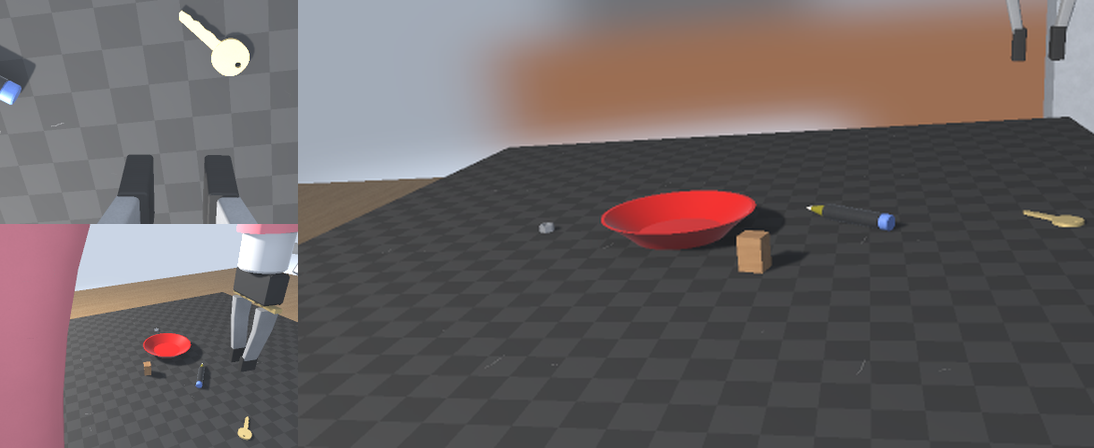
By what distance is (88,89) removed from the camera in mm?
293

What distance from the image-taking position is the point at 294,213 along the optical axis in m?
0.318

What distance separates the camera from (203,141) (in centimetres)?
30.1

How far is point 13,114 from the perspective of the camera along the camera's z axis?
0.307 meters

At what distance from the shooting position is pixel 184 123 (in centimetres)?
29.6

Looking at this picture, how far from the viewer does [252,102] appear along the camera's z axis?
0.285 metres

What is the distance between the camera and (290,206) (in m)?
0.316
